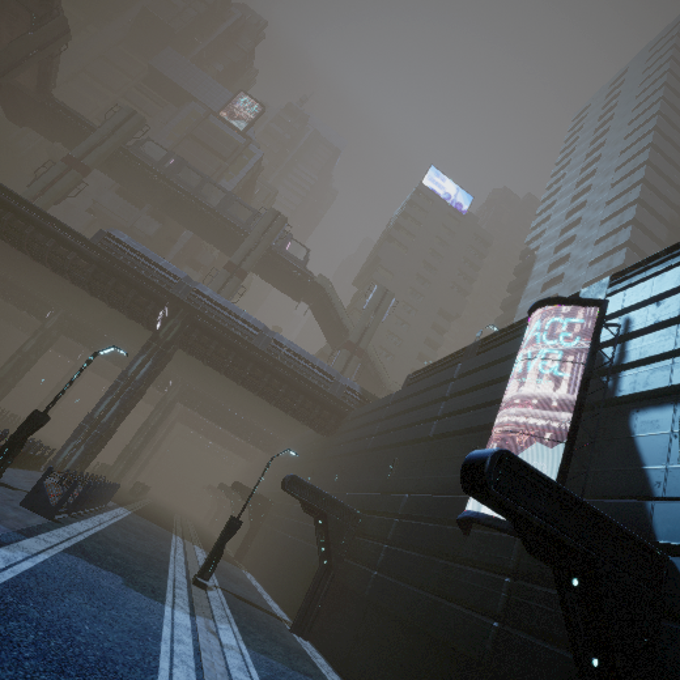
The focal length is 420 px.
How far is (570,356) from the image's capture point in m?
11.6

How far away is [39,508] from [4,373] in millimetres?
35925

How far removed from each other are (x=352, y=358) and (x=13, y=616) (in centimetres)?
3710

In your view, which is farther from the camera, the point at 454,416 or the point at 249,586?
the point at 249,586

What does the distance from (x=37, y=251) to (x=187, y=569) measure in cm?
2132

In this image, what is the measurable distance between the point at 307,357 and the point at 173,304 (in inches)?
374

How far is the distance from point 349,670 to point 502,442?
823 cm

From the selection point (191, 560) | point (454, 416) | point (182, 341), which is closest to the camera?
point (454, 416)

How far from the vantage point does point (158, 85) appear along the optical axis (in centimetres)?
6578

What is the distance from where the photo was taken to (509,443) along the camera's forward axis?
38.9ft

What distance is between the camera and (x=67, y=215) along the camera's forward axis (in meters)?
51.3

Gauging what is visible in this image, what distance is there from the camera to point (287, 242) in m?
46.4

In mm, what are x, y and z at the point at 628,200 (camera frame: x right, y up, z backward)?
(28181, 13465, -41352)

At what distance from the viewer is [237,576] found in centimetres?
2245

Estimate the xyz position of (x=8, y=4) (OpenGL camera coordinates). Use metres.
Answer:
(-28.39, 28.58, -38.19)

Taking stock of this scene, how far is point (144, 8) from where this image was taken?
75.8 metres

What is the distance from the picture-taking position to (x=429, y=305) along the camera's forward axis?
66867mm

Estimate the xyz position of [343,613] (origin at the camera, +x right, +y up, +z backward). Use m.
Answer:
(0.12, -9.70, -14.20)

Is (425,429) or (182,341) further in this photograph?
(182,341)

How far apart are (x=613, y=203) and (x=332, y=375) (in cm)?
3605

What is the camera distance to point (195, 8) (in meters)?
79.7

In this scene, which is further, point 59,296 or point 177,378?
point 177,378

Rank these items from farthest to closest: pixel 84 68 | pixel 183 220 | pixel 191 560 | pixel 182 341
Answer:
pixel 84 68, pixel 183 220, pixel 182 341, pixel 191 560
